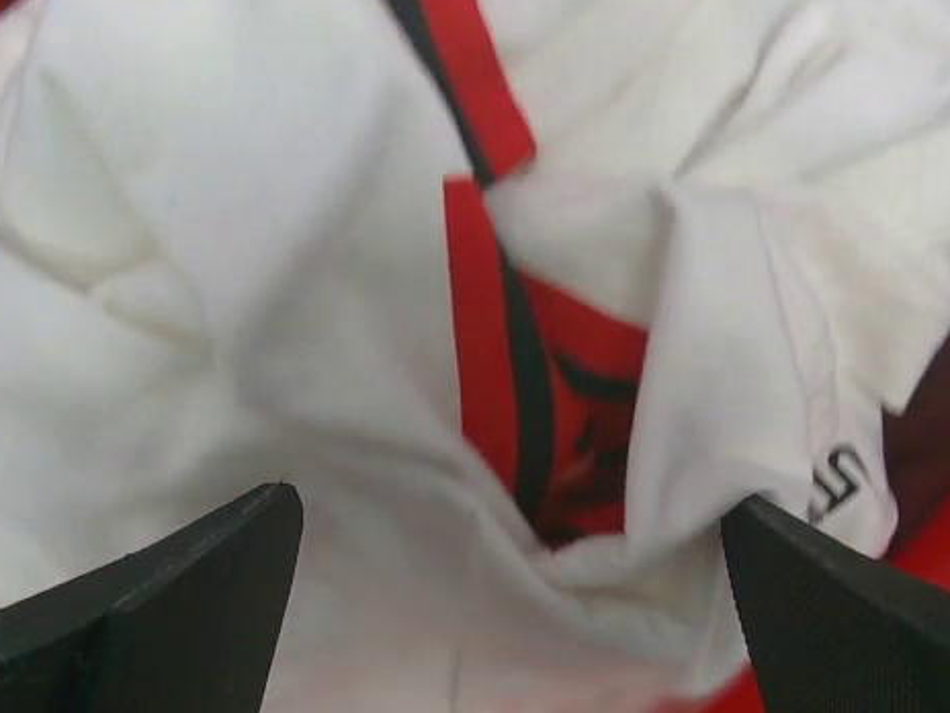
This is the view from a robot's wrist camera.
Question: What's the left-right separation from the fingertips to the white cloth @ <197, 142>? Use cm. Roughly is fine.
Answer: left: 5

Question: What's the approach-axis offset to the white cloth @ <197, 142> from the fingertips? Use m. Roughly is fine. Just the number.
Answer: 0.04

